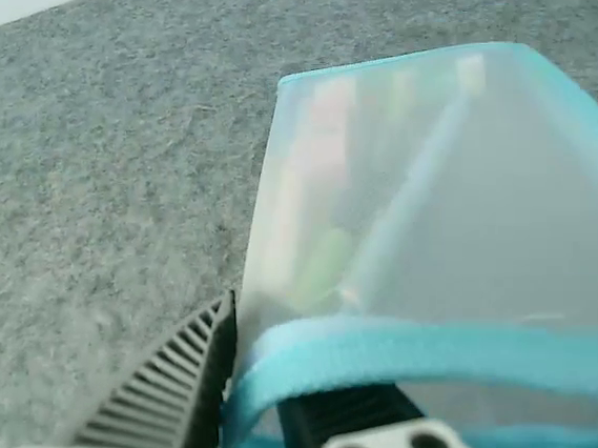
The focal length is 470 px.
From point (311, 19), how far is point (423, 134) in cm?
11.0

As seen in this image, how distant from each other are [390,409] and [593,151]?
0.153 metres

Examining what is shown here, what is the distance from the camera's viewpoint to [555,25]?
0.234 metres

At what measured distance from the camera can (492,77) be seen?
0.670 ft

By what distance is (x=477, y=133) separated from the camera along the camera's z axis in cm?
19.4

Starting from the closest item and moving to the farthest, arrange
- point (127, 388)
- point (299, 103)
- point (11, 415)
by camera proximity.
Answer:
1. point (127, 388)
2. point (11, 415)
3. point (299, 103)

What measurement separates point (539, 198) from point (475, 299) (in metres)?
0.049

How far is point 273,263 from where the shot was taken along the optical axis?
178 mm

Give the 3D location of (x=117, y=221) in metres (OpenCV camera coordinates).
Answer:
(-0.085, -0.001, 0.220)

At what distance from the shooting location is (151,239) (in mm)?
212

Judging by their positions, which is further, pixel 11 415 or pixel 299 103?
pixel 299 103

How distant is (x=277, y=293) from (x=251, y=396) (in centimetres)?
8.1

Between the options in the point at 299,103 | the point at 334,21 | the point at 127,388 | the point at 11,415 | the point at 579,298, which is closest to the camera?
the point at 127,388

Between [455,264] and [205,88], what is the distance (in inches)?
6.28

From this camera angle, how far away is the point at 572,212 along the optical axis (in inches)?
6.82

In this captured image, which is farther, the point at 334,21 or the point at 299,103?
the point at 334,21

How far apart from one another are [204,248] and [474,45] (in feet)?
0.519

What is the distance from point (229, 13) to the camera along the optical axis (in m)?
0.282

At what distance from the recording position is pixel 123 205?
224 millimetres

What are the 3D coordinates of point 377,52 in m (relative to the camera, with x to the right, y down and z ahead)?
(0.039, -0.086, 0.238)

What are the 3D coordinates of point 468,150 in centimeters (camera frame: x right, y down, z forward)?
(6.8, -2.9, 19.1)

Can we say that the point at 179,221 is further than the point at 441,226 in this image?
Yes

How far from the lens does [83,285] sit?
0.206 meters
